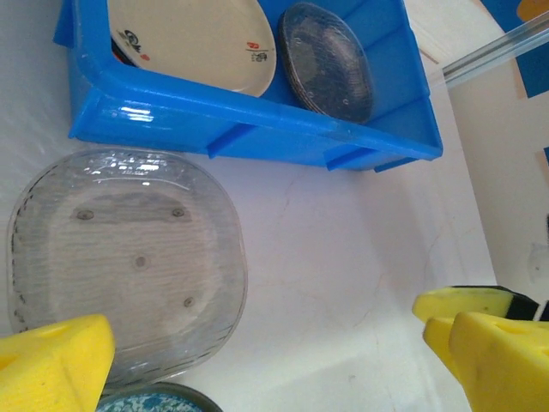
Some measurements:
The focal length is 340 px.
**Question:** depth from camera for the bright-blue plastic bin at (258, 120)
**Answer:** approx. 20.1 cm

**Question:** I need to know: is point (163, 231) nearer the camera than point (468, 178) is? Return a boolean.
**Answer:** true

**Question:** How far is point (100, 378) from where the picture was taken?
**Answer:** approx. 8.9 cm

